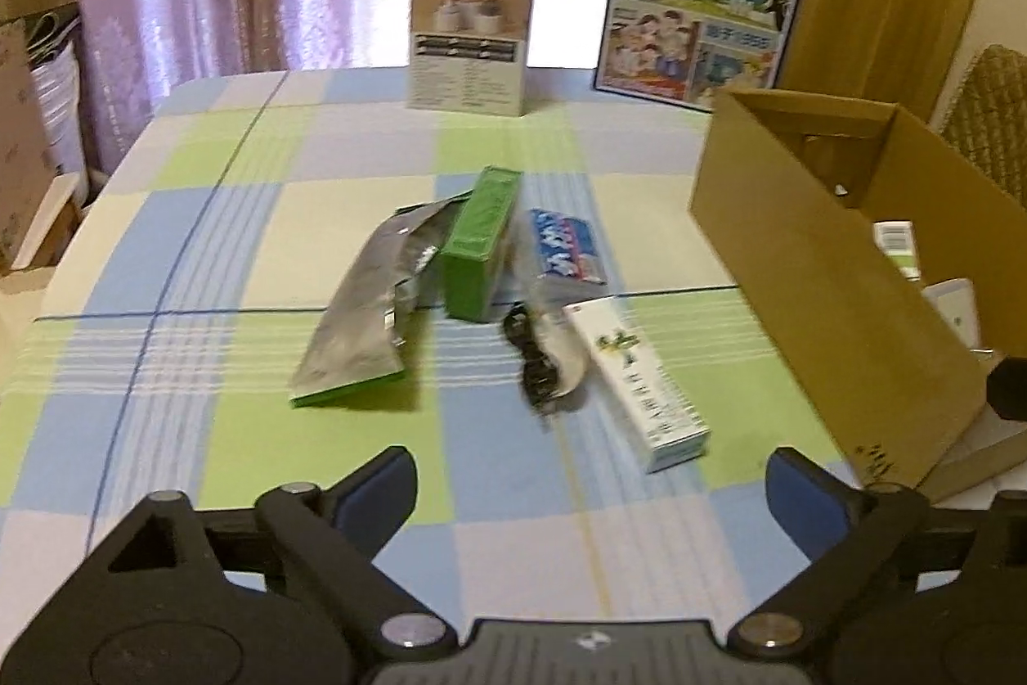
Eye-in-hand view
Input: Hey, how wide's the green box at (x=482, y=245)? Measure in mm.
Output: My estimate is 38 mm.
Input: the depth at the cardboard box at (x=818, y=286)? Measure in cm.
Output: 38.4 cm from the camera.
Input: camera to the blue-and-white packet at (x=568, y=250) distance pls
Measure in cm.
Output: 43.6 cm or so.
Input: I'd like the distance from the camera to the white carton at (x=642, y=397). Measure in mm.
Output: Depth: 358 mm.
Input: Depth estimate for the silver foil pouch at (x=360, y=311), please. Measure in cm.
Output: That's 34.6 cm.
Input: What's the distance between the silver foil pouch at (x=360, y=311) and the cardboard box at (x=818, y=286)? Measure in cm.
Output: Just about 29.0 cm.
